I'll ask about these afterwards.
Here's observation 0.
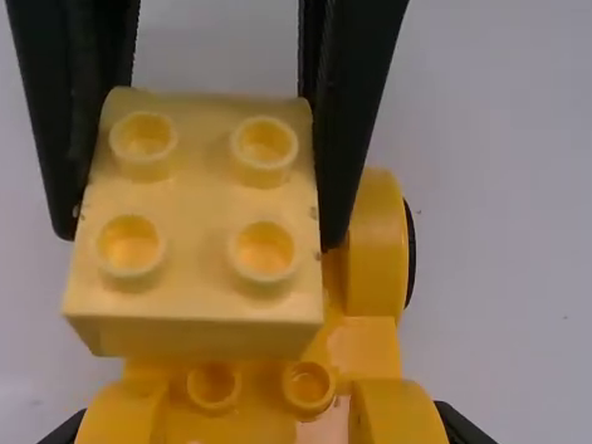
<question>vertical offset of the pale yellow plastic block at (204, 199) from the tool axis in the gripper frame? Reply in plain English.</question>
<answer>Roughly 5.0 cm up.</answer>
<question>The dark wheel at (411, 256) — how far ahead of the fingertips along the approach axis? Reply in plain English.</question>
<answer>About 2.2 cm, forward only.</answer>
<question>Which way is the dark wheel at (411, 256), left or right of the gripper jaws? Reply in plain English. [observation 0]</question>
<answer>Right, judging by the image.</answer>
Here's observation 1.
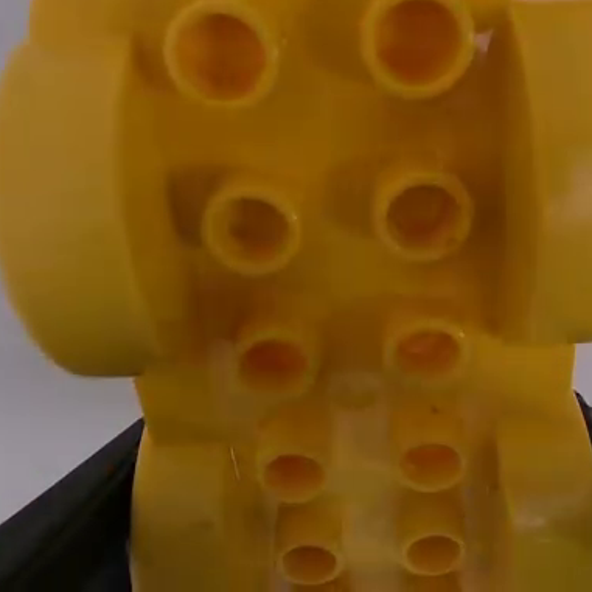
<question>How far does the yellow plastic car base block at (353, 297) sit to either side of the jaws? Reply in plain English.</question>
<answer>Maybe 0.2 cm left.</answer>
